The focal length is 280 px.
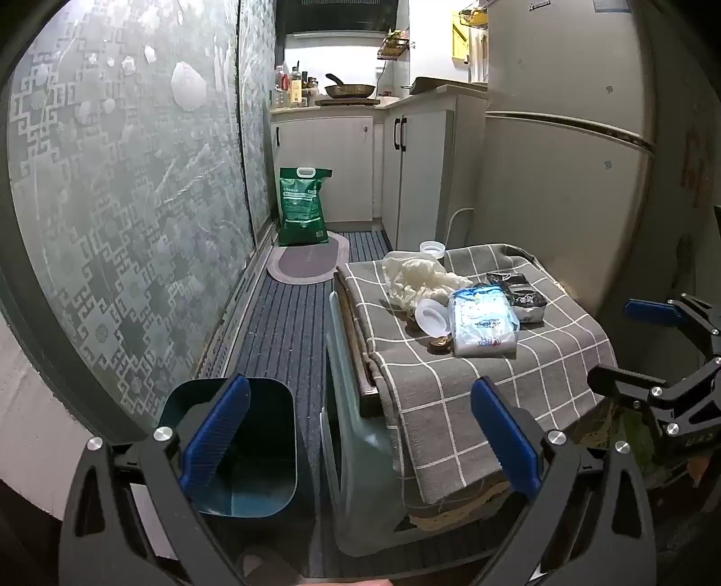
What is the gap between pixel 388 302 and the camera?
27.9 cm

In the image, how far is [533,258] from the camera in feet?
1.19

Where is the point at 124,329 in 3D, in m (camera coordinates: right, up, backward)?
(-0.381, -0.050, -0.331)

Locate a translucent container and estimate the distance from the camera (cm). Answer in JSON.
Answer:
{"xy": [432, 318], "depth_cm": 25.5}

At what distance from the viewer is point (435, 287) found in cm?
27.4

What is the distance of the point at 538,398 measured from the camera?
0.18 metres

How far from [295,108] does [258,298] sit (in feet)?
3.19

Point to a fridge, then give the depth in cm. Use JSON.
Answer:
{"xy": [563, 158], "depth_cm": 26.8}

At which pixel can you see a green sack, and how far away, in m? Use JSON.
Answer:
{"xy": [303, 205], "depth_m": 1.343}

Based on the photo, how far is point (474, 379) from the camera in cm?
18.6

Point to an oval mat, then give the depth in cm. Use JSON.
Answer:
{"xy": [311, 259], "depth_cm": 129.9}

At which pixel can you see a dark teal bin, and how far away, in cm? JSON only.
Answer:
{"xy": [252, 451], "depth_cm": 50.0}

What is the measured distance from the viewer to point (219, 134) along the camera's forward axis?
2.158 feet

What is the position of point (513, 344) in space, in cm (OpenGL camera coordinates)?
(12.6, -3.7, -19.8)

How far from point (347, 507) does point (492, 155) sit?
25.02 inches

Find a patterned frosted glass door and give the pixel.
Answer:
(135, 203)

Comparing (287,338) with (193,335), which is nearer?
(193,335)

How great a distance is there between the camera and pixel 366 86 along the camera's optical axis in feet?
4.12

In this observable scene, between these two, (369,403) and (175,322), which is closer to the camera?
(369,403)

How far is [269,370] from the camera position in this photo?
0.76 metres

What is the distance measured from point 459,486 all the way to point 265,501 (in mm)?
496

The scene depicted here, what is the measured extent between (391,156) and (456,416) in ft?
3.97

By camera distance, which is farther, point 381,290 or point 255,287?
point 255,287
